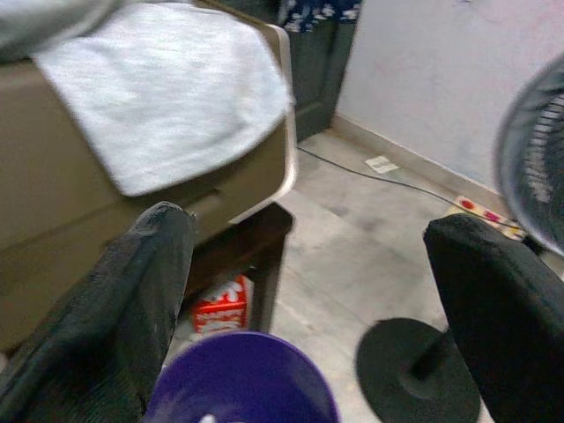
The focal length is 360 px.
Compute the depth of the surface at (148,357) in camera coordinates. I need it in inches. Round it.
3 in
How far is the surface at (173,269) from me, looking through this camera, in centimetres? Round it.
8 cm
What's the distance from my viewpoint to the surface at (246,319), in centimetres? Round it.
85 cm
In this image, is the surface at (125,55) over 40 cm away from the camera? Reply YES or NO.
NO
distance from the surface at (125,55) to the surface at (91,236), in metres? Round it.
0.15 m
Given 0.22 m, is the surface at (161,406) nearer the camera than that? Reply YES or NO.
NO
